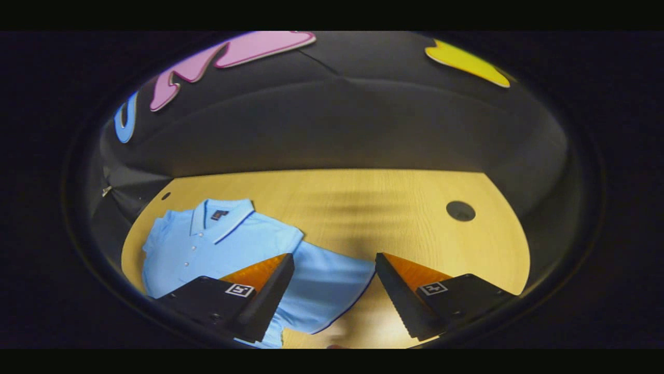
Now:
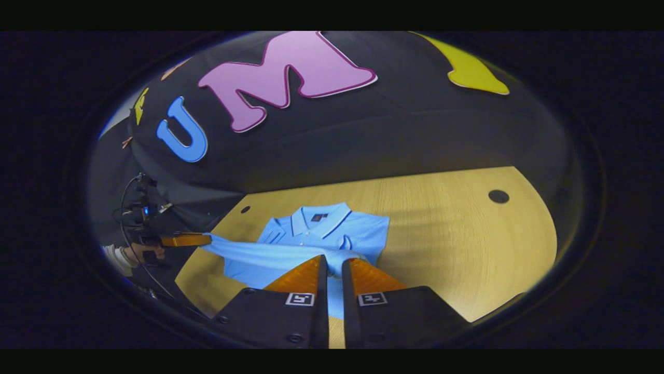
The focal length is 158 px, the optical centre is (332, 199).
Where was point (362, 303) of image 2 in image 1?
on the gripper
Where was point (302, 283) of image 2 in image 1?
on the gripper
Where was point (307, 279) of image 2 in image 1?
on the gripper
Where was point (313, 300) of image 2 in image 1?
on the gripper
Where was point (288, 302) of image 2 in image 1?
on the gripper
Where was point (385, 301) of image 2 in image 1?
on the gripper
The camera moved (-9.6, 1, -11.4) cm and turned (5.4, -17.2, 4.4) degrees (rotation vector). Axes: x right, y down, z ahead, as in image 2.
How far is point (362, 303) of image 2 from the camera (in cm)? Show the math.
Same point in image 1: it moves with the camera, so can't triangulate
Depth ≈ 6.4 cm
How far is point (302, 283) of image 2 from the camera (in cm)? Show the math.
Same point in image 1: it moves with the camera, so can't triangulate
Depth ≈ 9.3 cm
